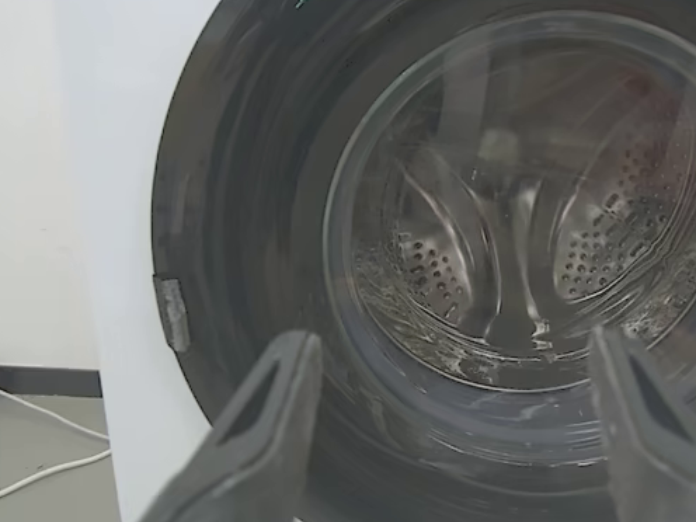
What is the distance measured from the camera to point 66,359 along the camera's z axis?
1232 millimetres

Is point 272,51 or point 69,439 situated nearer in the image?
point 272,51

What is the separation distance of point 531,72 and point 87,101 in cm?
26.2

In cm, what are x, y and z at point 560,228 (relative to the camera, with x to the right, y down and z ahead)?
(14.8, -2.3, 47.3)

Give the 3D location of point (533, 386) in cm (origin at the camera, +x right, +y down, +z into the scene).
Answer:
(14.3, 9.8, 52.0)

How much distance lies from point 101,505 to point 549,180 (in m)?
0.781

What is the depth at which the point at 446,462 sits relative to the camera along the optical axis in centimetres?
48.1

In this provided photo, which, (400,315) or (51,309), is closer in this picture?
(400,315)

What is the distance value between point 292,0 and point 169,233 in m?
0.149

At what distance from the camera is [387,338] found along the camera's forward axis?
50.3cm

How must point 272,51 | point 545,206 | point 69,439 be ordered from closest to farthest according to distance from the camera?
point 272,51
point 545,206
point 69,439

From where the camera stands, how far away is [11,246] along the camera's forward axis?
1169 mm

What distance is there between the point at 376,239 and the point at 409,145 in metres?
0.070

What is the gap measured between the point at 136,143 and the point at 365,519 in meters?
0.286

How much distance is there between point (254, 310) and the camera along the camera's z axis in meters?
0.451

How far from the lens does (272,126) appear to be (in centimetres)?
41.2

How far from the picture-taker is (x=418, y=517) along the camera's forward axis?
47.9 cm

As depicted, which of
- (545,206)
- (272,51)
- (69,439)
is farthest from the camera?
(69,439)

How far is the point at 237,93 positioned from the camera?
1.311ft

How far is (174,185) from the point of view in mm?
416

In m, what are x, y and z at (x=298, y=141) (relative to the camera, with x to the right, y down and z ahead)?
(-0.028, -0.070, 0.422)

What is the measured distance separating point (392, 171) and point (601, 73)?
0.146m

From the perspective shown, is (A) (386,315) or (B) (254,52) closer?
(B) (254,52)
